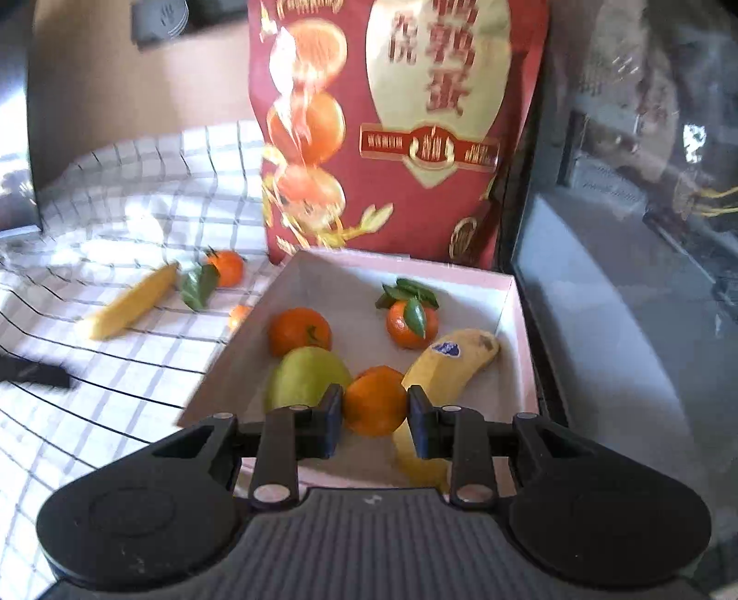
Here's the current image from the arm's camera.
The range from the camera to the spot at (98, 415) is 222 mm.
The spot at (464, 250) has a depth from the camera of 319 mm.
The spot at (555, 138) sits 269 mm from the camera.
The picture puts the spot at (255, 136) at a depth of 369 mm.
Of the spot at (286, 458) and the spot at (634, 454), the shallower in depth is the spot at (286, 458).
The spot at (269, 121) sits 280 mm from the camera.
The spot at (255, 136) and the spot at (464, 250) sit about 285 mm from each other.
